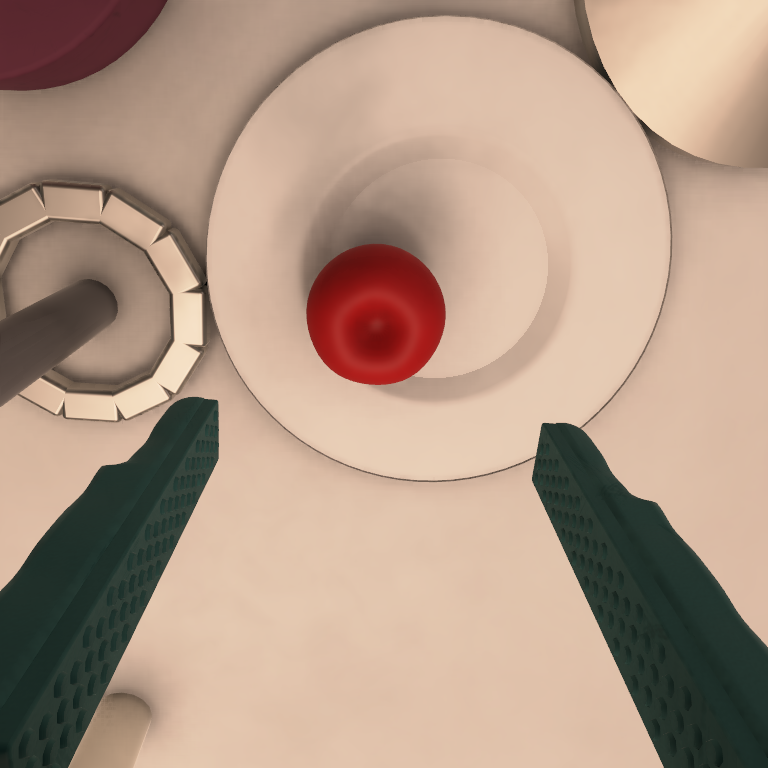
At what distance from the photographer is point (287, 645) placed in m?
0.404

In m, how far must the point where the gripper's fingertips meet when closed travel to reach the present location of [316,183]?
0.168

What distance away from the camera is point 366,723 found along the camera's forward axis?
42.9 centimetres

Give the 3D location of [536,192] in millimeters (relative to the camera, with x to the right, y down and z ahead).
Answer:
(70, -88, 302)

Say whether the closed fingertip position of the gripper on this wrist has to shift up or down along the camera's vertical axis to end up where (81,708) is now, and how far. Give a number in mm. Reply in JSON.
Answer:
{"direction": "down", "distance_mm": 29}

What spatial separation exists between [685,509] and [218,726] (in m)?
0.323

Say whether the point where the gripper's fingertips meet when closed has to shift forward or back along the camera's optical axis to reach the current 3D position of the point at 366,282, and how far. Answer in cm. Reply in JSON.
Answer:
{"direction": "forward", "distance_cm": 8.4}

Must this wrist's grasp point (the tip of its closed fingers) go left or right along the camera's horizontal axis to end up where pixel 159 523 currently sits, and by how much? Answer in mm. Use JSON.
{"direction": "left", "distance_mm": 39}

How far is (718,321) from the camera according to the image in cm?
33.5

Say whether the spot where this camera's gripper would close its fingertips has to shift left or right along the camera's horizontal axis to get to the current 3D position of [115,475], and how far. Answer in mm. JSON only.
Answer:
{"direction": "left", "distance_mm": 49}

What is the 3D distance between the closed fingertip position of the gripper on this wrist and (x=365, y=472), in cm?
18.2

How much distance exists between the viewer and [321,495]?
1.202 feet

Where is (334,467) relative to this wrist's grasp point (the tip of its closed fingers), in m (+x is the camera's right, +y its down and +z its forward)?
(-0.026, 0.031, 0.193)

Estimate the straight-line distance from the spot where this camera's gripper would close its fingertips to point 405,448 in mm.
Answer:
178

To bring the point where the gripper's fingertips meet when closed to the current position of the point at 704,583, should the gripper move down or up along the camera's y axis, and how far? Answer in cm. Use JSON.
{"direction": "down", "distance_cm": 1.8}

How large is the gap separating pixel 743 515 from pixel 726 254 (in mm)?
155

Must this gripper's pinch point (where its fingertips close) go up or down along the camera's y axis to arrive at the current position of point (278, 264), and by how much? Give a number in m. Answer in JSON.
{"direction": "up", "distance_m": 0.071}

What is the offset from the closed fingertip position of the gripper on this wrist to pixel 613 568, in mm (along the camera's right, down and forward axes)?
(42, 18, -52)

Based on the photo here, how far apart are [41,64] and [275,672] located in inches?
13.73

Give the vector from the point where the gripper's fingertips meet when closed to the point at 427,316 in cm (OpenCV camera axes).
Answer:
(1.8, -4.1, 9.0)
